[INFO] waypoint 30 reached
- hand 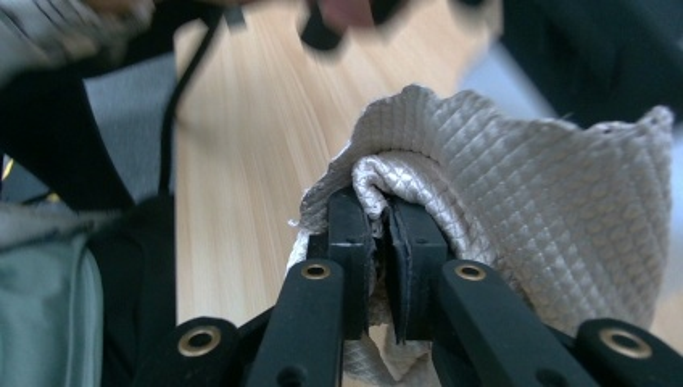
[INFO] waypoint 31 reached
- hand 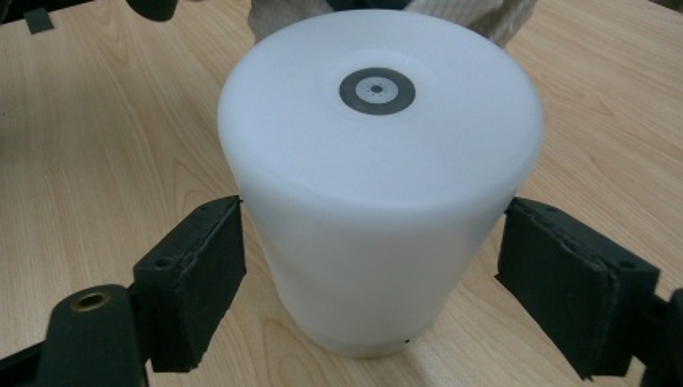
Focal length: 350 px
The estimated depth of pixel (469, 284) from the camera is 18.1 cm.
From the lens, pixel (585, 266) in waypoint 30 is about 7.2 cm away.
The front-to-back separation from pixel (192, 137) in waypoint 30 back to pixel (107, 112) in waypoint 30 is 116.0 cm.
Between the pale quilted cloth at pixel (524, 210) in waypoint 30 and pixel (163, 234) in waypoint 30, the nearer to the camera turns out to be the pale quilted cloth at pixel (524, 210) in waypoint 30.
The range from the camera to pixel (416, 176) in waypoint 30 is 9.1 cm.
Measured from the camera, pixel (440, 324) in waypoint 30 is 7.1 cm away.
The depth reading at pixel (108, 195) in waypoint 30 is 38.3 cm.
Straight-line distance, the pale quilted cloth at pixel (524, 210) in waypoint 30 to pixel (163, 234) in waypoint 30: 29.4 cm.
